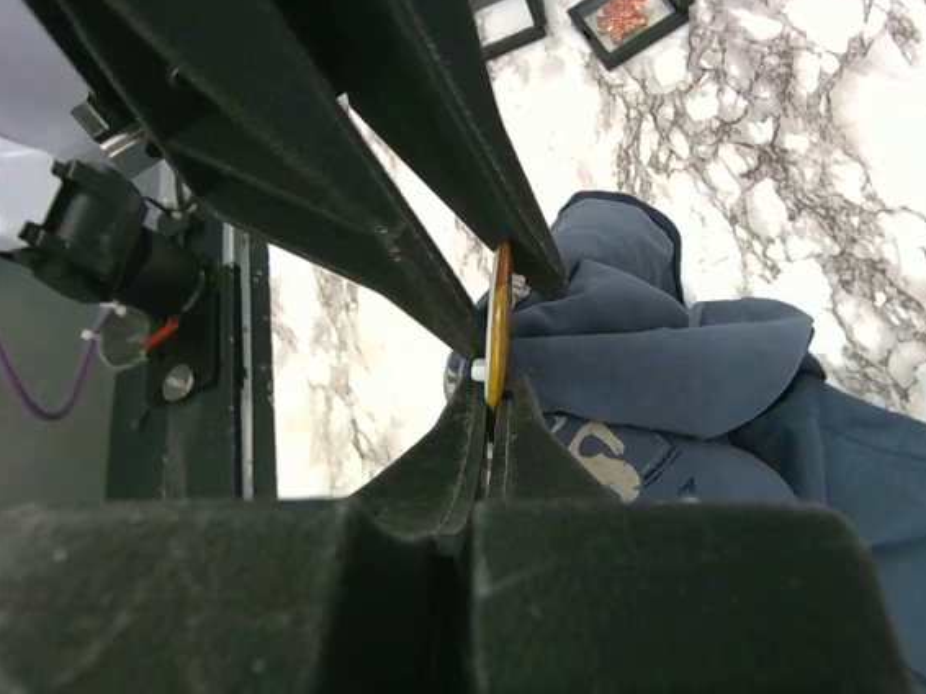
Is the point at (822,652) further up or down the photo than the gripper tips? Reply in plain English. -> In the photo, the point at (822,652) appears further down.
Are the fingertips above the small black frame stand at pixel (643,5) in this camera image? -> No.
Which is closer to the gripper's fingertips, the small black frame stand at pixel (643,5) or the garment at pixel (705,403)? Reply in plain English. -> Of the two candidates, the small black frame stand at pixel (643,5) and the garment, the one nearest the TCP is the garment.
